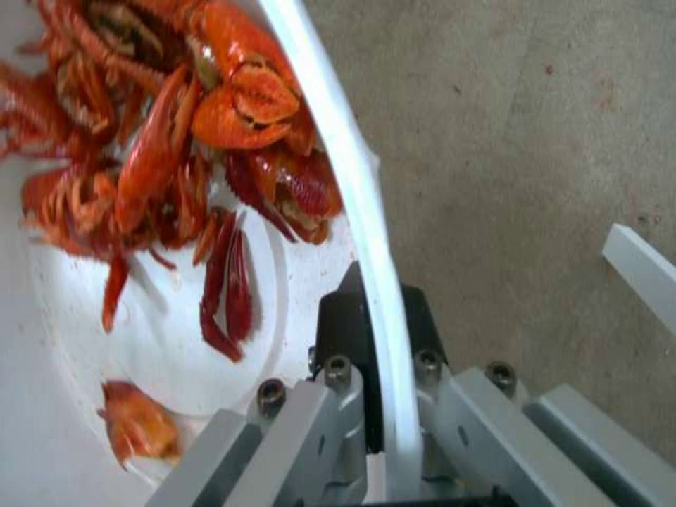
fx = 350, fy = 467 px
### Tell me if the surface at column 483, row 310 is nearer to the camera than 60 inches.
yes

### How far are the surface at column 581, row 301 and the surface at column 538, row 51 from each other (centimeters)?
37.1 centimeters

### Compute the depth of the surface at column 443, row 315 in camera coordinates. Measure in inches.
29.2 inches

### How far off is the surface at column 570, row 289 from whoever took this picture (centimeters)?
67.8 centimeters

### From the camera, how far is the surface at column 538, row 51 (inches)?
23.7 inches

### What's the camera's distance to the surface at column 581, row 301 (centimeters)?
67.9 centimeters

